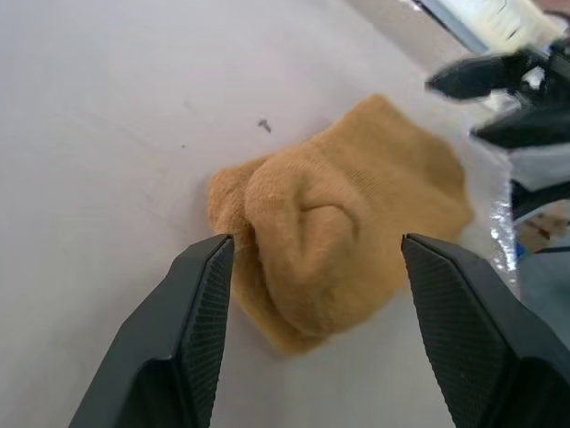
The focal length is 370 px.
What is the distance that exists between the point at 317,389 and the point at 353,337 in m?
0.025

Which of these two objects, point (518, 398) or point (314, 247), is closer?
point (518, 398)

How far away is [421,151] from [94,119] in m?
0.178

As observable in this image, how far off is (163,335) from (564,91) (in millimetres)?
253

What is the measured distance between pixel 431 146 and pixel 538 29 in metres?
0.270

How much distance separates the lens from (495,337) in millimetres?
61

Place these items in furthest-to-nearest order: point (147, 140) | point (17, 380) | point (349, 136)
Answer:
point (349, 136) > point (147, 140) > point (17, 380)

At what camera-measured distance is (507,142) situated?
0.211 metres

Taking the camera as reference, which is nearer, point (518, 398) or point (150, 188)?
point (518, 398)

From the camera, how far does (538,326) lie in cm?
6.2

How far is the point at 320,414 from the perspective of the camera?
0.363ft

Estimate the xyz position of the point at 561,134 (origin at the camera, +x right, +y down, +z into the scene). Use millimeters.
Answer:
(154, -44, 200)

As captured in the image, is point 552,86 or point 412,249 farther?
point 552,86

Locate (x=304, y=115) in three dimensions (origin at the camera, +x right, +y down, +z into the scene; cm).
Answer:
(1.2, -5.9, 22.0)

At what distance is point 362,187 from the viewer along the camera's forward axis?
7.20 inches

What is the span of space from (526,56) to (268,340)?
23.8cm

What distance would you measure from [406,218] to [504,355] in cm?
14.3

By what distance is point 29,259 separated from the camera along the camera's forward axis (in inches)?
3.81

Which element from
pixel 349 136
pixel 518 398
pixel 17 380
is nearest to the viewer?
pixel 518 398

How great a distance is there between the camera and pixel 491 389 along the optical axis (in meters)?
0.062

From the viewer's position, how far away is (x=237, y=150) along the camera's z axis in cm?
16.5

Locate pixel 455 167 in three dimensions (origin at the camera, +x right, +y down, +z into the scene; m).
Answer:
(0.108, -0.030, 0.229)

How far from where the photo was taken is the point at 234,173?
13.7cm
